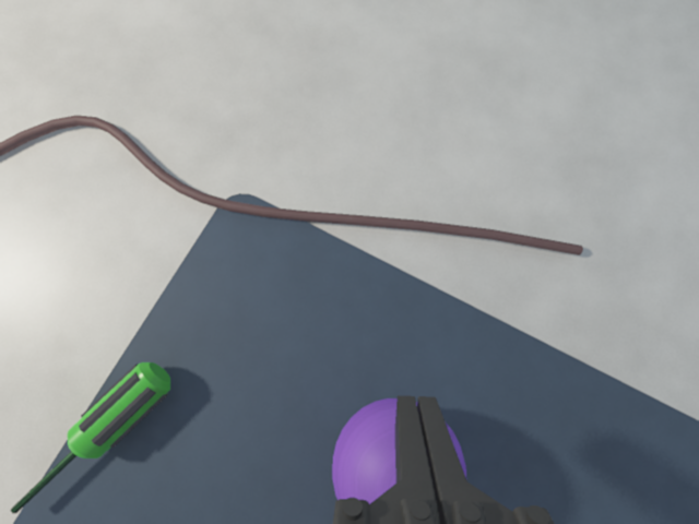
the screwdriver at (110, 418) distance from viewpoint: 173 mm.
farther from viewpoint the spot at pixel (210, 19) vs the spot at pixel (591, 407): The spot at pixel (210, 19).
the screwdriver at (110, 418) → the spot at pixel (350, 450) length: 111 mm.
